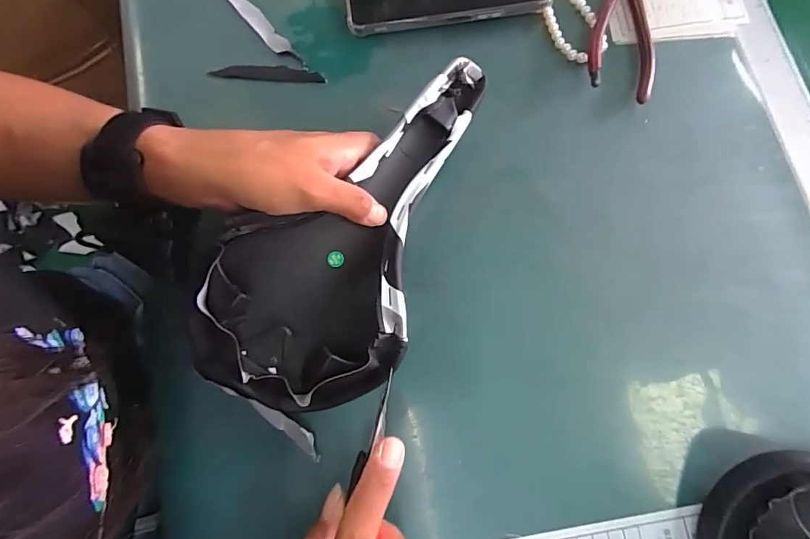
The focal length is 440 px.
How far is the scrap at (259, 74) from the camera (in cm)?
36.0
